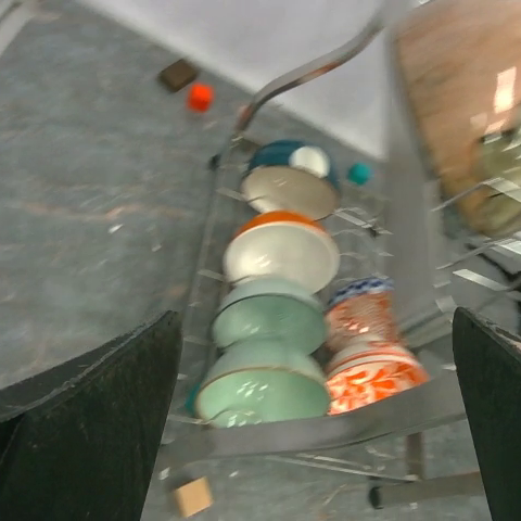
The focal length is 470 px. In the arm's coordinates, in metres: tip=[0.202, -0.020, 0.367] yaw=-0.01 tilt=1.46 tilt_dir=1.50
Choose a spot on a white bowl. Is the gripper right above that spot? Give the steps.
White bowl: at (283, 249)
Going straight down, the gripper lands at: (110, 469)
Offset right in the image ~ 0.107 m
Offset up in the image ~ 0.205 m
Image right, in the arm's axes = (cos(yaw), sin(yaw)) = (cos(-0.01), sin(-0.01)) = (1.000, -0.010)
Image up, in the arm's axes = (-sin(yaw), cos(yaw)) = (0.010, 1.000)
Move = offset right * image right + offset up * image up = 0.107 * (1.000, -0.010) + 0.205 * (0.010, 1.000) = (0.109, 0.204) m
Target = tip + move = (0.202, -0.020) + (0.109, 0.204) = (0.311, 0.184) m
Length of the move = sqrt(0.109**2 + 0.204**2) = 0.231 m
Lined up (within 0.02 m)? 0.231 >= 0.02, so no
